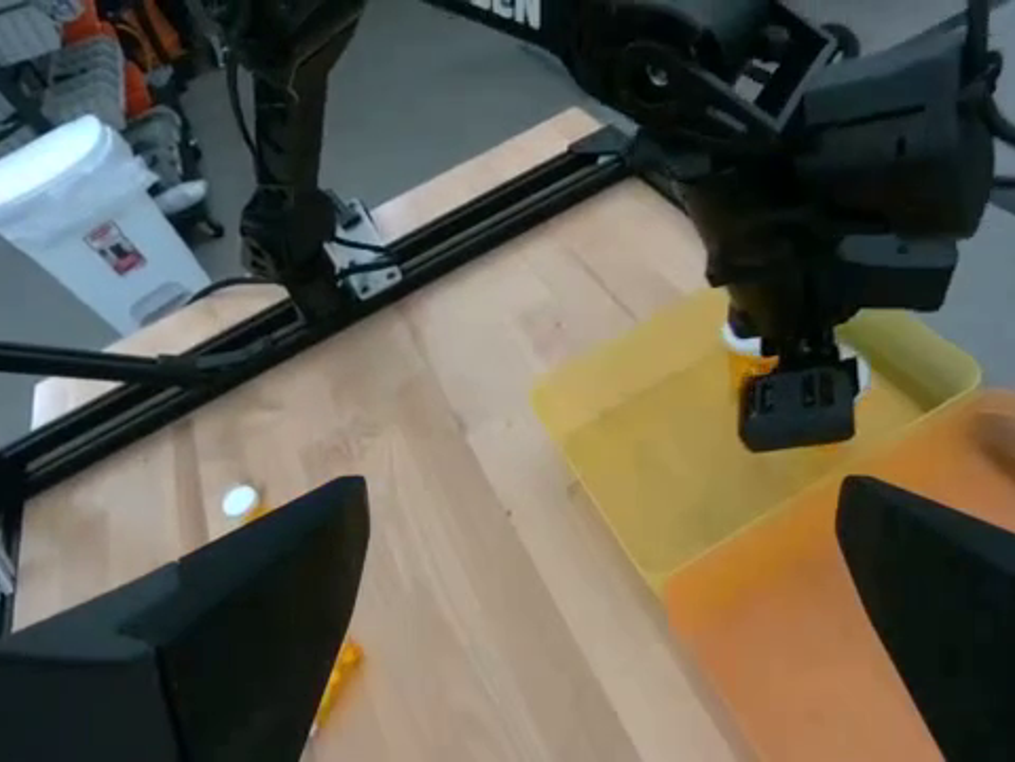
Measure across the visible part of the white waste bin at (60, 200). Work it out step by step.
Actual size ≈ 41.9 cm
Opposite edges: (45, 266), (154, 175)
Size in pixels = √((154 - 45)² + (266 - 175)²) = 142 px
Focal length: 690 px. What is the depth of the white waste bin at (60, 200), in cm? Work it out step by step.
Distance from the camera = focal length × actual size / size in pixels = 690 × 41.9 / 142 = 203.6 cm
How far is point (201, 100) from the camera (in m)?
3.566
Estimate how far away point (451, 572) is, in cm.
50.5
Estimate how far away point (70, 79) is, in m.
2.451
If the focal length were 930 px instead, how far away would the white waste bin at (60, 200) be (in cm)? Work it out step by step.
Distance from the camera = focal length × actual size / size in pixels = 930 × 41.9 / 142 = 274.4 cm
